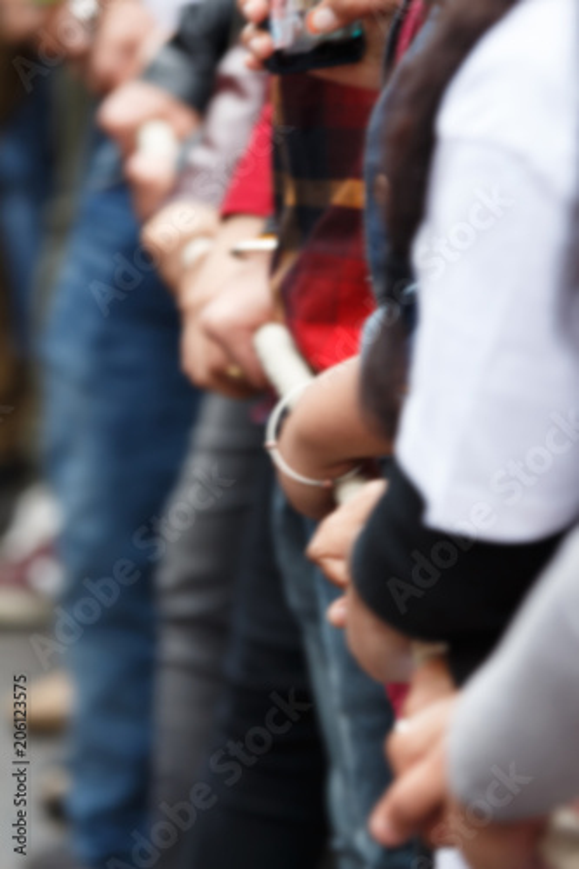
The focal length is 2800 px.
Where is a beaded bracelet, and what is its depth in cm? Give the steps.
Location: (277, 451)
Opposite edges: (275, 405), (320, 487)
Size in the image = sqrt((320 - 275)^2 + (487 - 405)^2) = 94 px
Actual size: about 6.5 cm
Depth = focal length * actual size / size in the image = 2800 * 6.5 / 94 = 193.6 cm
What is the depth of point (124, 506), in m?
2.849
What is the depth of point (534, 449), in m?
1.543
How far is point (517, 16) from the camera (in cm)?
155.6
